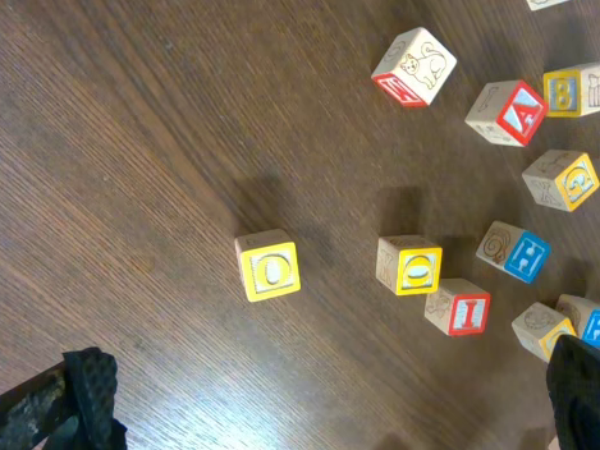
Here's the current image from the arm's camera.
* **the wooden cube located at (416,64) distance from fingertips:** 7 inches
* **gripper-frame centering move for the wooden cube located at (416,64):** 2 inches right and 2 inches up
